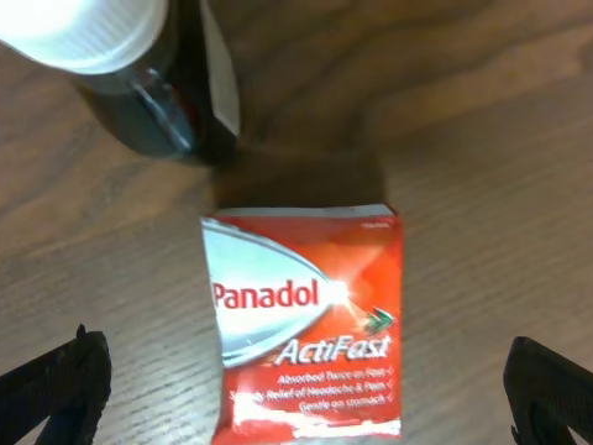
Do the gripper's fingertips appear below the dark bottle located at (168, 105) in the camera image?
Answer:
yes
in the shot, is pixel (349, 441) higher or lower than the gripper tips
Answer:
lower
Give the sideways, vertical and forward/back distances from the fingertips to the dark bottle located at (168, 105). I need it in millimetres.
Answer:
33 to the left; 56 up; 26 forward
